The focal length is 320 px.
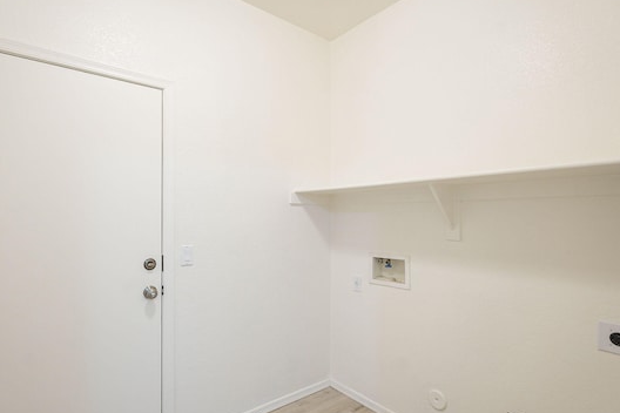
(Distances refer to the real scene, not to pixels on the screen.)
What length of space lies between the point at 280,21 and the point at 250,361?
7.61 ft

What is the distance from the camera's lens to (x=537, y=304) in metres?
1.51

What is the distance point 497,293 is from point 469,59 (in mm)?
1241

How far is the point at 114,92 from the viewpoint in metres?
1.56

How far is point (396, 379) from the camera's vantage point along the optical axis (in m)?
2.03

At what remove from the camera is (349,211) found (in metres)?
2.38

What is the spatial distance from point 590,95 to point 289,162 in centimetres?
157

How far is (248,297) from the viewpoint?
2028 mm

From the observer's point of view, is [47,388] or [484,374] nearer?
[47,388]

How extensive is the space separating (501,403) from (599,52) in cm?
162

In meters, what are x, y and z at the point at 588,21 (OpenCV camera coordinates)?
(1.15, -0.77, 1.44)

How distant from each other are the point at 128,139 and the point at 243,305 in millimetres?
1177

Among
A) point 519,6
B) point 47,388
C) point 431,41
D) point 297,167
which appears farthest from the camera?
point 297,167

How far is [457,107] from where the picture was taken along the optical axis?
1843mm

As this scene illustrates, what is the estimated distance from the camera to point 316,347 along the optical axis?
7.86ft

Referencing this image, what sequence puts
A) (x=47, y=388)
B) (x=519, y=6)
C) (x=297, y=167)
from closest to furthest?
(x=47, y=388) → (x=519, y=6) → (x=297, y=167)

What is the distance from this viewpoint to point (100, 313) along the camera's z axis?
4.88ft

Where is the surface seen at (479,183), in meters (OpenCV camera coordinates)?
(0.86, -0.11, 1.70)

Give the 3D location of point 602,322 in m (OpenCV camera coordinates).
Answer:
(1.18, 0.47, 1.35)

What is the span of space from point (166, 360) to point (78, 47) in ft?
5.37

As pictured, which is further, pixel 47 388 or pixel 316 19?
pixel 316 19

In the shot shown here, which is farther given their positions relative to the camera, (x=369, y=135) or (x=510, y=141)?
(x=369, y=135)

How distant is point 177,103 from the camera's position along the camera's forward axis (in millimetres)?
1773
